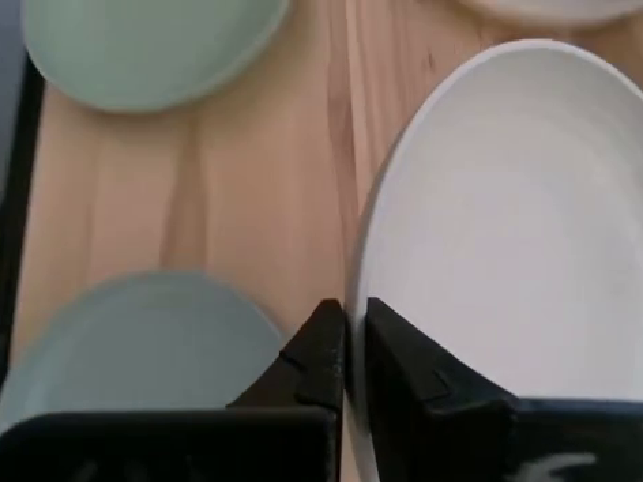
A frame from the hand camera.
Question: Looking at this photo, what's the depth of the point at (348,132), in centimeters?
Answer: 27.6 cm.

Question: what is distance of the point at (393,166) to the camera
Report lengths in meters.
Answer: 0.113 m.

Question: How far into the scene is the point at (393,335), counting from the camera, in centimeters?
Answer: 8.3 cm.

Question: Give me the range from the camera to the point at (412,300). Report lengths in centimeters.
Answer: 13.0 cm.

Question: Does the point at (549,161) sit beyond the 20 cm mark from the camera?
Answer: No.

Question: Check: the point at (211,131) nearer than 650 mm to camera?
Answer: Yes.

